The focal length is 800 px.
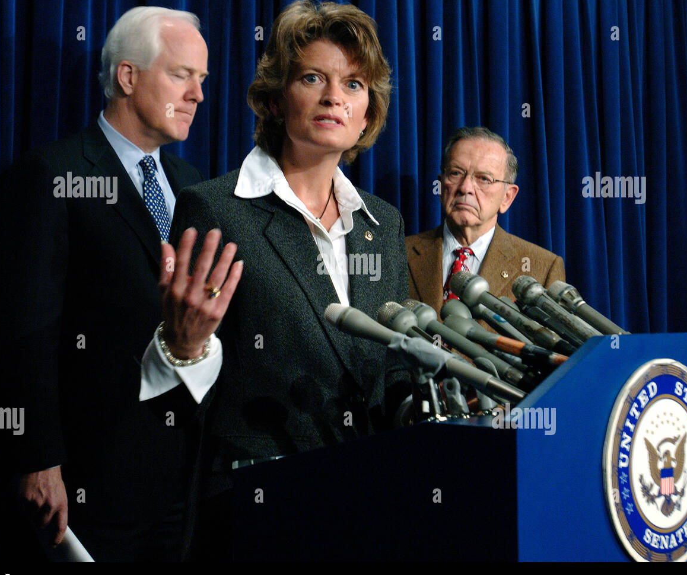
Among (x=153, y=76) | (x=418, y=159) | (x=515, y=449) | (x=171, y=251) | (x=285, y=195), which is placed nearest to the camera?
(x=515, y=449)

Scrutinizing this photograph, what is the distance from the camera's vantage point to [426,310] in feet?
3.74

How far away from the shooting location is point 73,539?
1.94 metres

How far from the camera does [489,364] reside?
1.04 metres

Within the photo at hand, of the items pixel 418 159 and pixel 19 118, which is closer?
pixel 19 118

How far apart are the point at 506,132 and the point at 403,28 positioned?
50 centimetres

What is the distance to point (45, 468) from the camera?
1.88m

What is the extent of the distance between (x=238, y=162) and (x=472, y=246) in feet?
2.54

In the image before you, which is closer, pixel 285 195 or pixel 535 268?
pixel 285 195

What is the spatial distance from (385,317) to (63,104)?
1.57 metres

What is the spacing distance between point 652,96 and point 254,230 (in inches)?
88.7

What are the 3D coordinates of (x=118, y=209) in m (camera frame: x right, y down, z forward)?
(-0.57, -0.20, 2.04)

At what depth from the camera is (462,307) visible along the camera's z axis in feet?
3.86

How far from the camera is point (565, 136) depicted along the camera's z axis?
296 cm

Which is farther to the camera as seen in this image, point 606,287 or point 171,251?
point 606,287

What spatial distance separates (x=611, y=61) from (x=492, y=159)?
0.82 metres

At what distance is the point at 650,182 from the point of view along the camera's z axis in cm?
310

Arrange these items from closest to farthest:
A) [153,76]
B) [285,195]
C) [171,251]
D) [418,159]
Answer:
[171,251] < [285,195] < [153,76] < [418,159]

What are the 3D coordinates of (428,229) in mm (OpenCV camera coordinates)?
(286, -197, 2714)

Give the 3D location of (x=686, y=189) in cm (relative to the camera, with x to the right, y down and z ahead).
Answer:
(134, -38, 313)

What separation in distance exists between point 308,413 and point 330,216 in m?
0.47

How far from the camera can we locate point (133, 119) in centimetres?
217

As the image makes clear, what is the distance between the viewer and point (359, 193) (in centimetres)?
168
